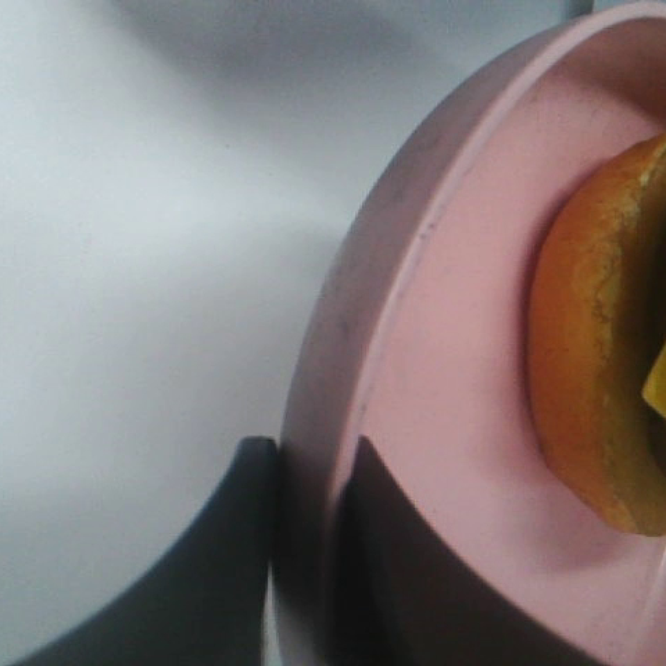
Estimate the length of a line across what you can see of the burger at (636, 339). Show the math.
Actual size ≈ 8.7 cm
Edges: (636, 144), (636, 533)
Size in the image = 533 − 144 = 389 px
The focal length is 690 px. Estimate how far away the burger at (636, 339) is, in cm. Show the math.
Depth = focal length × actual size / size in the image = 690 × 8.7 / 389 = 15.4 cm
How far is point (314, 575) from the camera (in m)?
0.09
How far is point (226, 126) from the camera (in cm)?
26.1
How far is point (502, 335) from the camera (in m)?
0.16
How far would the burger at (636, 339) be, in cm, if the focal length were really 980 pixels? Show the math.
Depth = focal length × actual size / size in the image = 980 × 8.7 / 389 = 21.9 cm
